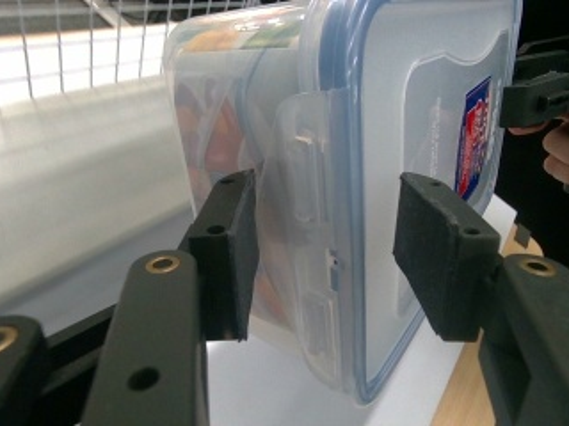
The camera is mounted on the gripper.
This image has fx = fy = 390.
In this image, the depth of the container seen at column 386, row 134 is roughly thirteen centimetres.
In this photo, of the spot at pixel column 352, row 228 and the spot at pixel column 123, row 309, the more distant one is the spot at pixel column 352, row 228.
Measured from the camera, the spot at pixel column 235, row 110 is thirteen centimetres away.
